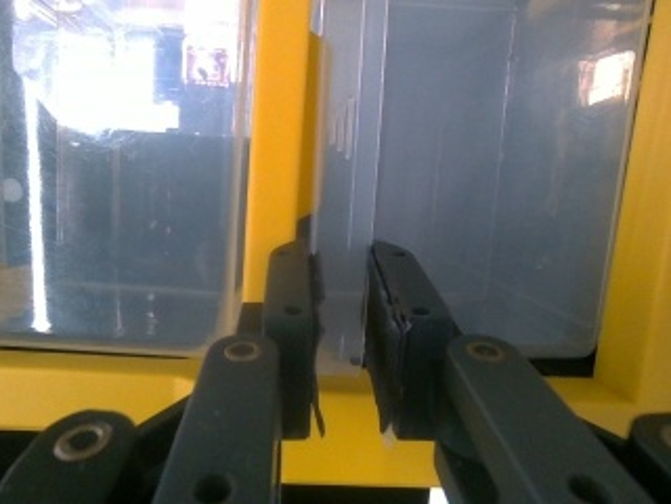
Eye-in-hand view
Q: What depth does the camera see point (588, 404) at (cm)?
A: 10.3 cm
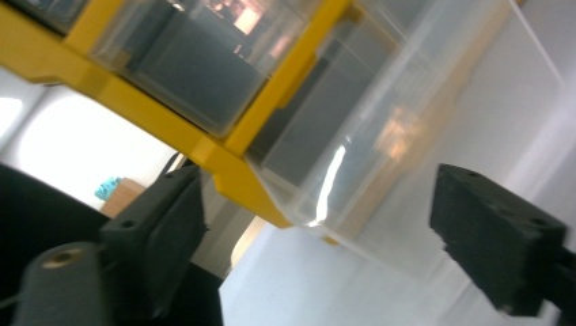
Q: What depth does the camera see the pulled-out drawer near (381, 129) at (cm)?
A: 10.1 cm
